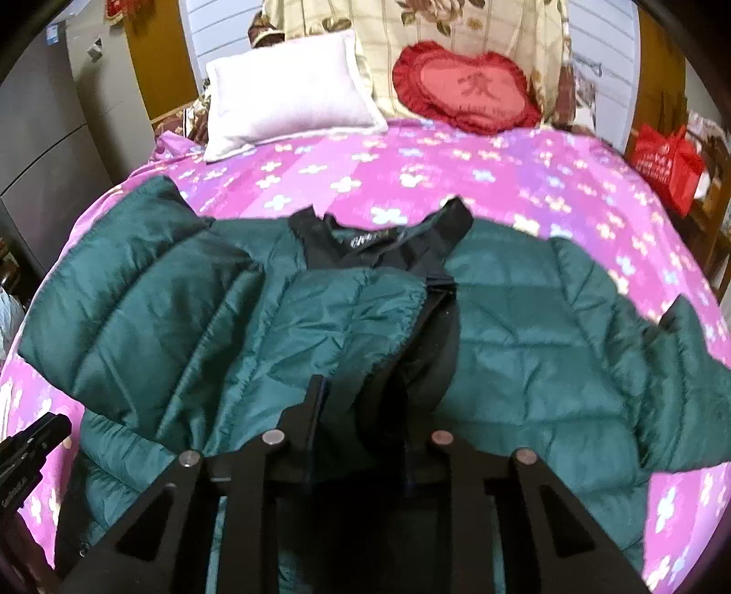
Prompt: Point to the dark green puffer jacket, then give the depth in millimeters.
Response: column 525, row 328, 167 millimetres

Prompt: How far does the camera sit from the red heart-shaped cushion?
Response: 551 millimetres

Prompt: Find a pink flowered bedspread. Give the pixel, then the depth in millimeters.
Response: column 456, row 173, 360 millimetres

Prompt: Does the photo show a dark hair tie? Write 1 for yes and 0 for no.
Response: 0

